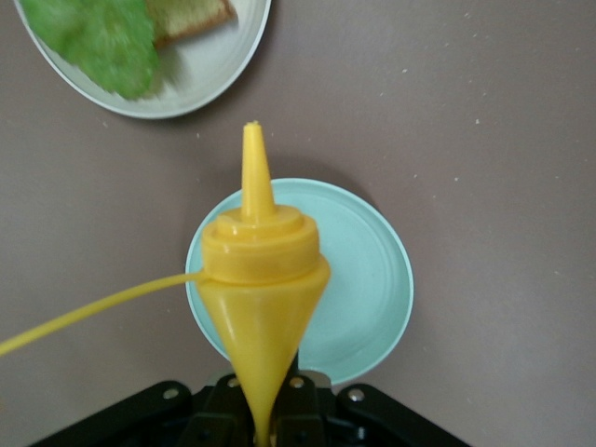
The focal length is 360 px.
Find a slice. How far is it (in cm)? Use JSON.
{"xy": [179, 19], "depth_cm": 26.8}
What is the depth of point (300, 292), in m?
0.11
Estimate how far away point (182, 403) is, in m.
0.11
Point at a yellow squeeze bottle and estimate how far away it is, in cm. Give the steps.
Location: (264, 277)
Edge pixels: (204, 265), (316, 305)
Size in the image = √((316 - 204)² + (305 - 265)²) = 119 px
Actual size ≈ 3.8 cm
Distance = focal length · actual size / size in the image = 360 · 3.8 / 119 = 11.5 cm
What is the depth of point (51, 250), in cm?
36.4
